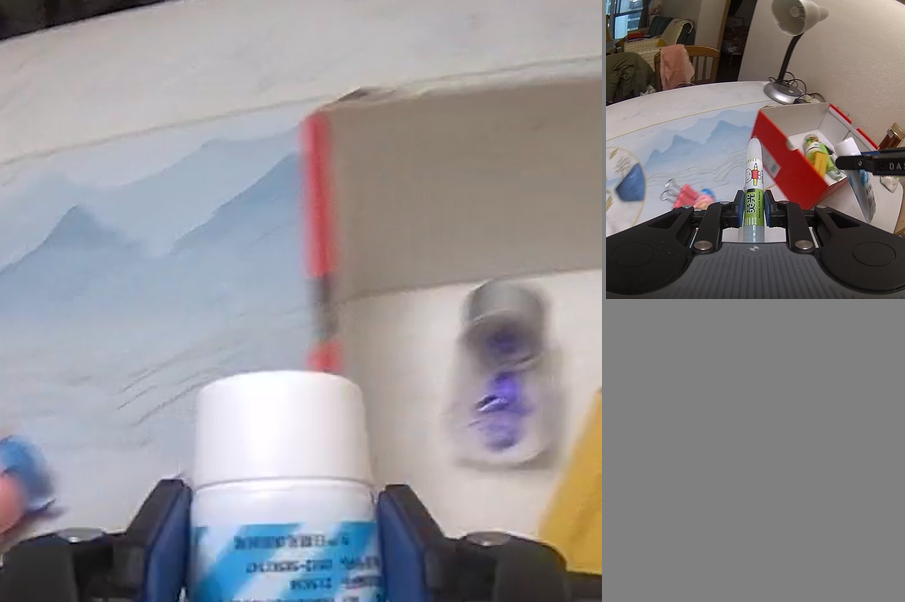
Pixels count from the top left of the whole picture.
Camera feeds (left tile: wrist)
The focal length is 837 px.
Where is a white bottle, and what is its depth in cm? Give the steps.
Location: (281, 528)
Endpoints: (191, 551), (378, 551)
Size in pixels = 378 − 191 = 187 px
Actual size ≈ 2.9 cm
Distance from the camera = focal length × actual size ÷ size in pixels = 837 × 2.9 ÷ 187 = 13.0 cm
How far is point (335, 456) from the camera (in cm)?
13.1
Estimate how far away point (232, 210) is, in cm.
46.8
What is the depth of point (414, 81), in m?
0.52
